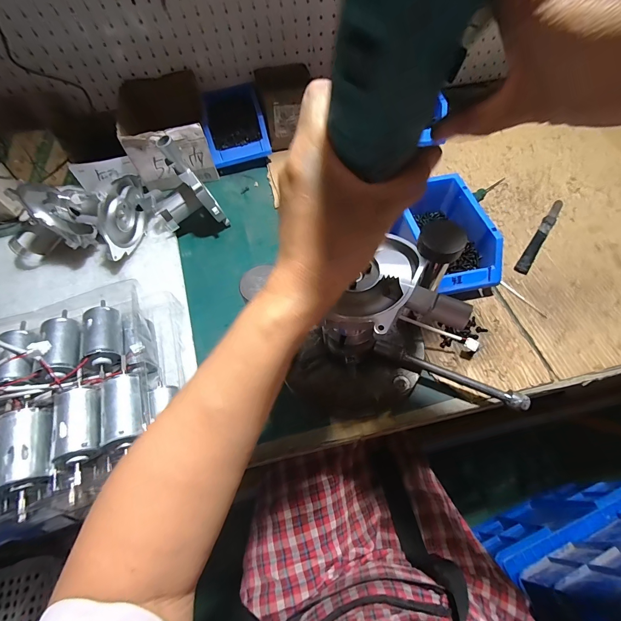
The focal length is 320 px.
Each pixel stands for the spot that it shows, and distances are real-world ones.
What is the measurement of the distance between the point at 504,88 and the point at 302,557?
1.640 ft

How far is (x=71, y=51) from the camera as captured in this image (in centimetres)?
58.1

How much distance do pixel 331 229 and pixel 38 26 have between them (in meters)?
0.737

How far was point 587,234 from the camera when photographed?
1.736ft

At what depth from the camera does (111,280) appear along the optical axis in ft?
1.715

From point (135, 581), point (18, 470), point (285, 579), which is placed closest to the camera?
point (135, 581)

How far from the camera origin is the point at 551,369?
41.8 cm

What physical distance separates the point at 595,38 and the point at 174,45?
72.0 centimetres

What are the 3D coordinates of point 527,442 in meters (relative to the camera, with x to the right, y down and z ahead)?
(0.693, 0.422, 1.028)

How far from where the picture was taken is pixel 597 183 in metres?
0.572

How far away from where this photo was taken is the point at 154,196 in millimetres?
563

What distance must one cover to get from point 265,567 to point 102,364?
1.065 feet

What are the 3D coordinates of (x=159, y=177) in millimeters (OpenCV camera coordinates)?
(-285, -250, 604)

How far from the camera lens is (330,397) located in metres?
0.401

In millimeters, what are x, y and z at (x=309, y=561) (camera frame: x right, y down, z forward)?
(-1, 317, 406)

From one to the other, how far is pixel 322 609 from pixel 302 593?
4.7cm

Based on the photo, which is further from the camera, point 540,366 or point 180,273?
point 180,273

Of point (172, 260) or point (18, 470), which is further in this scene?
point (172, 260)

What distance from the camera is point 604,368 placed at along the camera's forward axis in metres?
0.413

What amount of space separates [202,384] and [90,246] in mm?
487

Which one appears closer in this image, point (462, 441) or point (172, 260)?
point (172, 260)

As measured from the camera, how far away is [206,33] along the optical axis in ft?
1.956

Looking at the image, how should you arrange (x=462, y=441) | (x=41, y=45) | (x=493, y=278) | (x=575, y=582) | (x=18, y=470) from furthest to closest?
(x=462, y=441) > (x=41, y=45) > (x=575, y=582) > (x=493, y=278) > (x=18, y=470)
